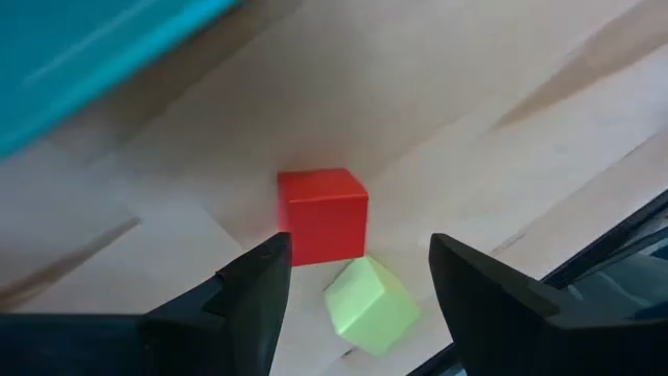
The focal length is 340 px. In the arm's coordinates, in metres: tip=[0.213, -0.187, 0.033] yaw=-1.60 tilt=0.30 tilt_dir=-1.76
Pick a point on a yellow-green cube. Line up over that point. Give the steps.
Yellow-green cube: at (371, 306)
Where the gripper would land: (347, 221)
Error right in the picture ≈ 0.010 m
Error up in the picture ≈ -0.043 m
Picture right, in the arm's axes = (cos(yaw), sin(yaw)) = (cos(-1.60), sin(-1.60)) = (-0.029, -1.000)
Picture up, in the arm's axes = (-sin(yaw), cos(yaw)) = (1.000, -0.029)
Move = error right × picture right + error up × picture up = 0.010 × (-0.029, -1.000) + (-0.043) × (1.000, -0.029) = (-0.043, -0.009) m
Goal = tip + move = (0.213, -0.187) + (-0.043, -0.009) = (0.170, -0.196) m
Distance to move = √((-0.043)² + (-0.009)²) = 0.044 m
Lined up before the move (within 0.02 m)? 0.044 ≥ 0.02, so no
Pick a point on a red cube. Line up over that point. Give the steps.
Red cube: at (321, 213)
Where the gripper would land: (347, 221)
Error right in the picture ≈ -0.009 m
Error up in the picture ≈ 0.005 m
Picture right, in the arm's axes = (cos(yaw), sin(yaw)) = (cos(-1.60), sin(-1.60)) = (-0.029, -1.000)
Picture up, in the arm's axes = (-sin(yaw), cos(yaw)) = (1.000, -0.029)
Move = error right × picture right + error up × picture up = -0.009 × (-0.029, -1.000) + 0.005 × (1.000, -0.029) = (0.005, 0.009) m
Goal = tip + move = (0.213, -0.187) + (0.005, 0.009) = (0.218, -0.178) m
Distance to move = √(0.005² + 0.009²) = 0.010 m
Lined up before the move (within 0.02 m)? 0.010 < 0.02, so yes
